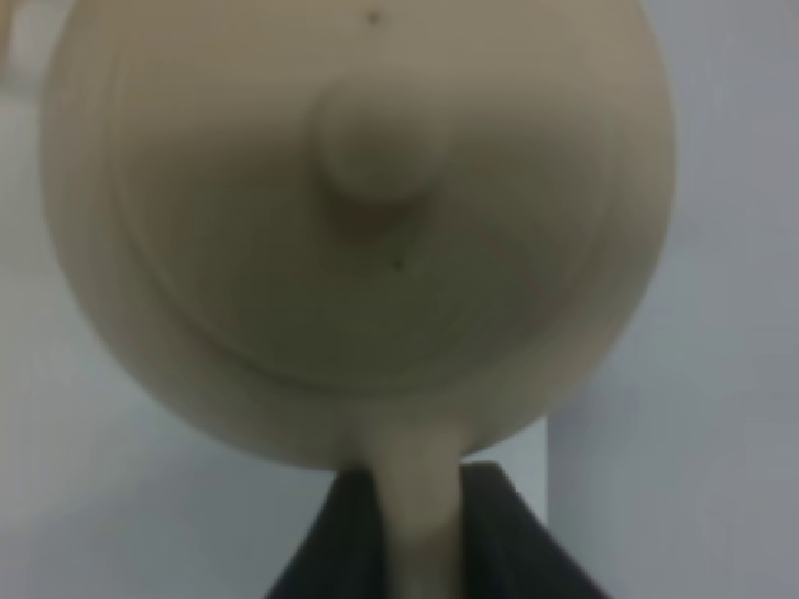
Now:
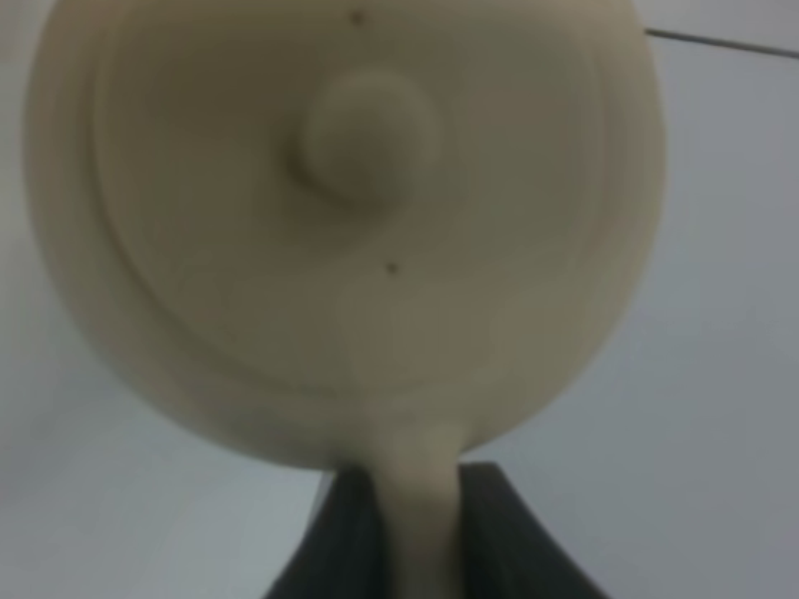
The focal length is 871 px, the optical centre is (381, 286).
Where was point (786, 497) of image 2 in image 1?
out of view
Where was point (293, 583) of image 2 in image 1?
on the gripper
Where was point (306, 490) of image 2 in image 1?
[536, 450]
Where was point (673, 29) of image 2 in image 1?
out of view
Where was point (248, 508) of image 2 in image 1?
hidden
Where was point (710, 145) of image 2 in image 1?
out of view
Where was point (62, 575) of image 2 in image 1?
hidden
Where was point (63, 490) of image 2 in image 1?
[280, 488]
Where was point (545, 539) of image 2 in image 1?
on the gripper
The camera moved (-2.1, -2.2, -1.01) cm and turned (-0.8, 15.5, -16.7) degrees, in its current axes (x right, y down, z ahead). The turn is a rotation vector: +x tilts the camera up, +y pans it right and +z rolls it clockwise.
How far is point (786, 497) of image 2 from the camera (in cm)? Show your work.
Same point in image 1: out of view, so can't triangulate
Depth ~ 30.0 cm
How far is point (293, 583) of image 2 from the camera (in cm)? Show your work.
Same point in image 1: it moves with the camera, so can't triangulate
Depth ~ 8.7 cm
